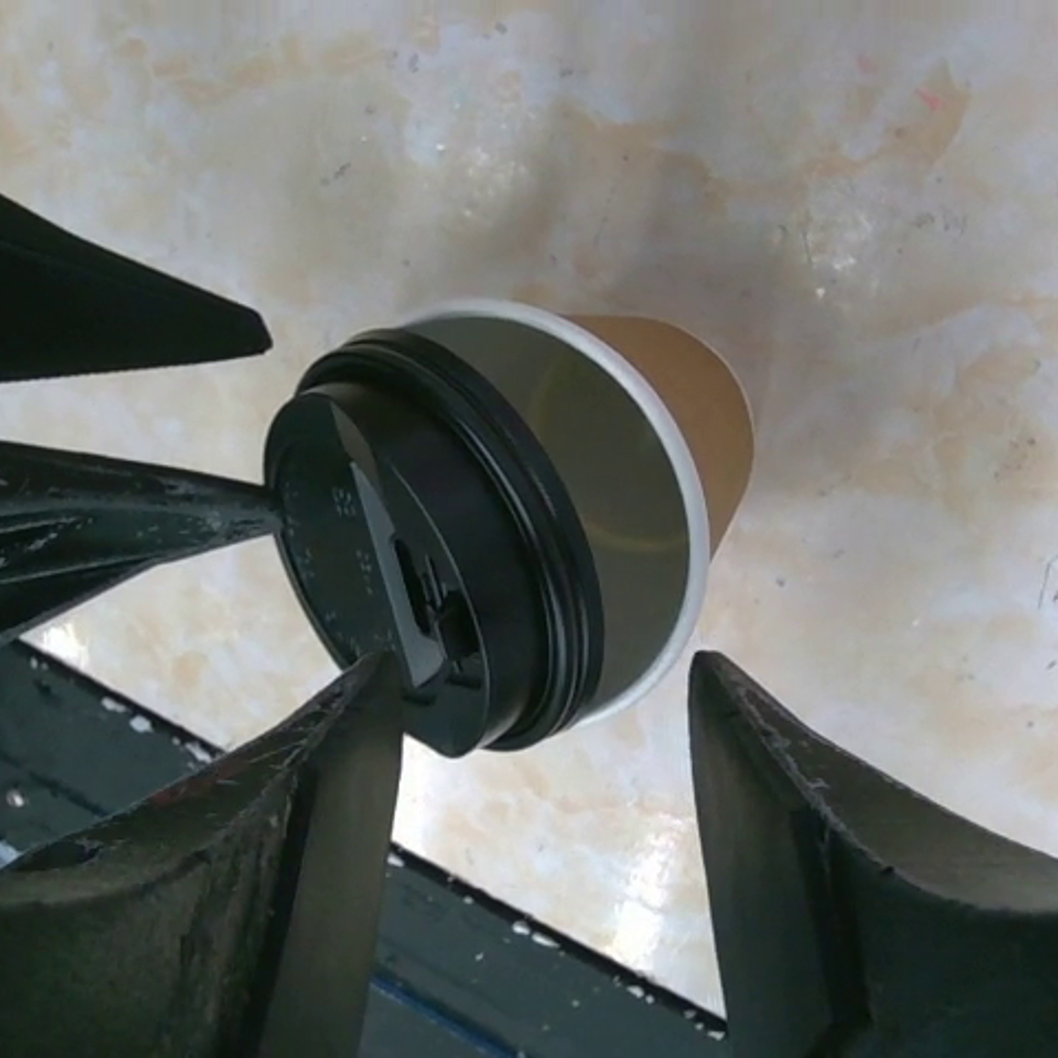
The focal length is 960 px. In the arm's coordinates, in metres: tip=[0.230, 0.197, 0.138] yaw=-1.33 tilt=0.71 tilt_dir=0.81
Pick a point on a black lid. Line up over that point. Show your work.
Black lid: at (430, 538)
Where the gripper would land: (580, 637)
Gap right in the image ≈ -0.020 m
Gap up in the image ≈ 0.018 m
Image right, in the arm's axes = (cos(yaw), sin(yaw)) = (cos(-1.33), sin(-1.33)) = (0.238, -0.971)
Image up, in the arm's axes = (-sin(yaw), cos(yaw)) = (0.971, 0.238)
Move = gap right × image right + gap up × image up = -0.020 × (0.238, -0.971) + 0.018 × (0.971, 0.238) = (0.013, 0.024) m
Target = tip + move = (0.230, 0.197) + (0.013, 0.024) = (0.243, 0.221) m
Length of the move = √(0.013² + 0.024²) = 0.027 m
Lined up before the move (within 0.02 m)? 0.027 ≥ 0.02, so no
